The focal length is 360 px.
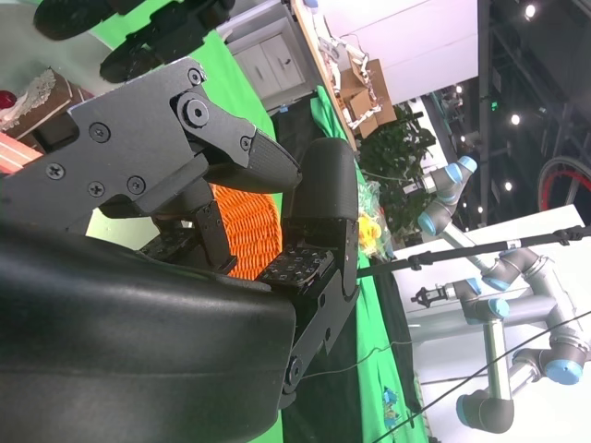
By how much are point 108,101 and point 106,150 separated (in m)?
0.010

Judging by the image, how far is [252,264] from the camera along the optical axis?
524 millimetres

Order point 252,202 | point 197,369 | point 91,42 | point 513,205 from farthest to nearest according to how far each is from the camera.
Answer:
point 513,205 → point 252,202 → point 91,42 → point 197,369

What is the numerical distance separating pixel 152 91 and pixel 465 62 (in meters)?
3.058

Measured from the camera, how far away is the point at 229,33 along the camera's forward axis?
212.7 cm

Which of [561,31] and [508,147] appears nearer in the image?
[561,31]

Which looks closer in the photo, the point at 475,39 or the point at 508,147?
the point at 475,39

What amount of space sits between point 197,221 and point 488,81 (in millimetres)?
6351

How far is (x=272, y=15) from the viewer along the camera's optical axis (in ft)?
6.732

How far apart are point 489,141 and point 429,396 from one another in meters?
5.122

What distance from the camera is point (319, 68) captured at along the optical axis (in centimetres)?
199.5

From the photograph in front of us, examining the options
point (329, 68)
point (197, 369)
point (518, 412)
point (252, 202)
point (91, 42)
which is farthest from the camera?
point (329, 68)

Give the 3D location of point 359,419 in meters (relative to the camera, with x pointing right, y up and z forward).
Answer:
(0.136, -0.456, 0.816)

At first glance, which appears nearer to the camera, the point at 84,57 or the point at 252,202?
the point at 84,57

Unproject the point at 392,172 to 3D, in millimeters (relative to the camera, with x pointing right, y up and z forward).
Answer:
(1199, 628, 4652)

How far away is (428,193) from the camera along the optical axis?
1322mm

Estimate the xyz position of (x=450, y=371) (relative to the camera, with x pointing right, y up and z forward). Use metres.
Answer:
(0.744, -0.751, 1.769)

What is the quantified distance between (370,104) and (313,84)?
42.4cm

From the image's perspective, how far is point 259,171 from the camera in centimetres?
11.0

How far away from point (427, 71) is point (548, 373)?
2119 mm

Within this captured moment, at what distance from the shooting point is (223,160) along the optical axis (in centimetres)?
10.1

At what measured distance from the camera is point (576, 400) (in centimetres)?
154.3

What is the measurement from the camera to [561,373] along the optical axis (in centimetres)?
137.1
